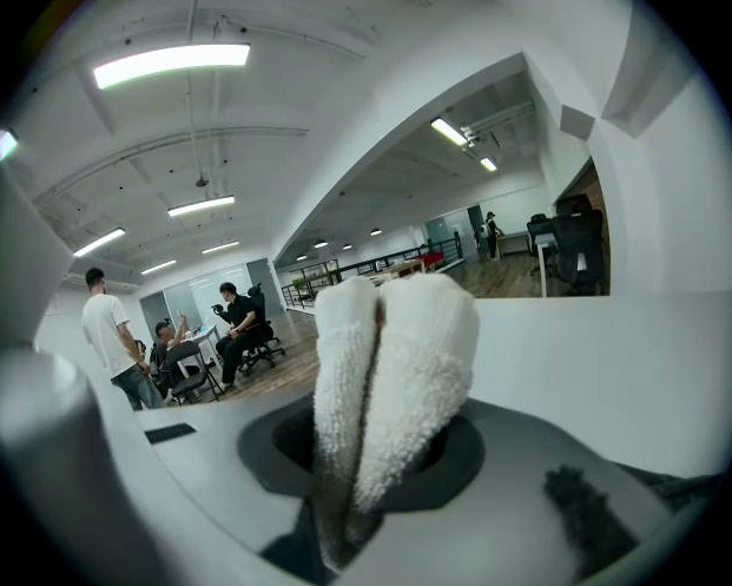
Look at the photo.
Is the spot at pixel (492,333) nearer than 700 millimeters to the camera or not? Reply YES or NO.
YES

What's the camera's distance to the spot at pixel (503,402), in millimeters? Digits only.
180

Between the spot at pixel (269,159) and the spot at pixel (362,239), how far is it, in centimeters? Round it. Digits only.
309

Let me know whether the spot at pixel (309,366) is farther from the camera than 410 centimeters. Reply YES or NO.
NO

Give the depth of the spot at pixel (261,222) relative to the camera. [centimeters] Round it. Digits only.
540

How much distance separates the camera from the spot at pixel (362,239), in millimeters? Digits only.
5012

